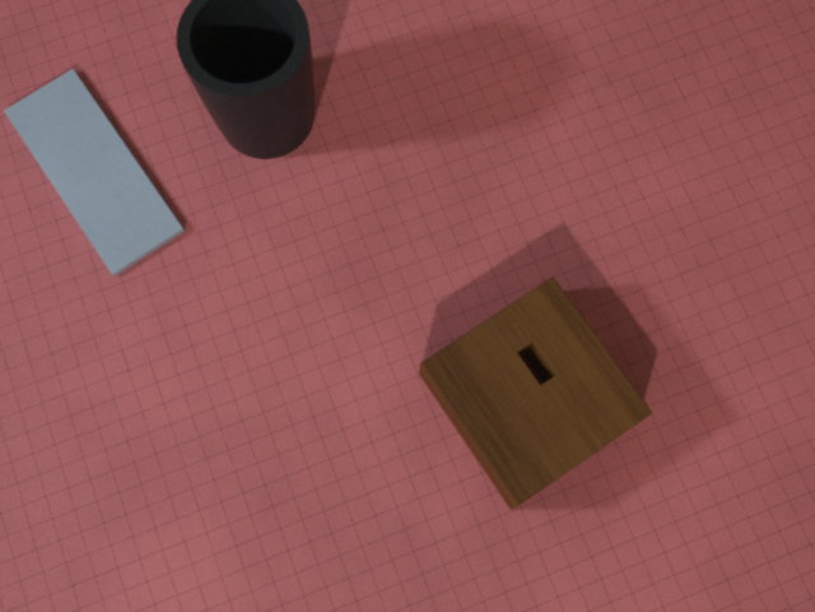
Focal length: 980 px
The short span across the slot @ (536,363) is 0.7 centimeters.
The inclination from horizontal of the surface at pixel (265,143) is 86°.
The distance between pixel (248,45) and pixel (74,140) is 8.7 centimeters.
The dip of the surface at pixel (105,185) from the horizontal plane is 0°.
